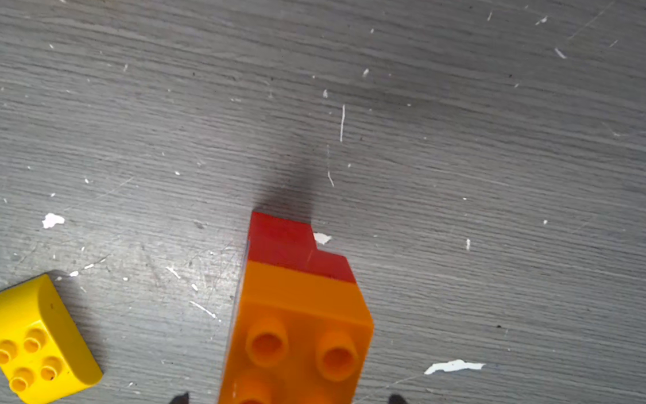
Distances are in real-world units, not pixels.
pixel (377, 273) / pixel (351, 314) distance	0.109 metres
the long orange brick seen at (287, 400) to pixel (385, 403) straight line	0.152 metres
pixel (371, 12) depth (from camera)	0.174 metres
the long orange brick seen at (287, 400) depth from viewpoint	0.096 metres
